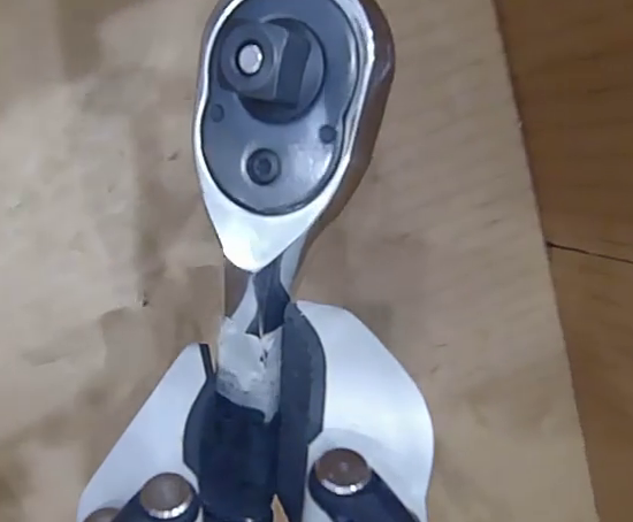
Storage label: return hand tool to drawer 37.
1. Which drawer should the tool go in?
Drawer 37
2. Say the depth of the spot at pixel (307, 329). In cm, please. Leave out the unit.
11.2
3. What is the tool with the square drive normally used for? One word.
Tightening
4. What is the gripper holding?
The gripper is holding a silver ratchet wrench.
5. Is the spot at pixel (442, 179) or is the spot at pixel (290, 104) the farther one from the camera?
spot at pixel (442, 179)
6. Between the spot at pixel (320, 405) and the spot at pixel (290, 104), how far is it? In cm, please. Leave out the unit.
5.2
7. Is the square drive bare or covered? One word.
Bare
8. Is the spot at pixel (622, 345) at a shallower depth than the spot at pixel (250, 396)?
no
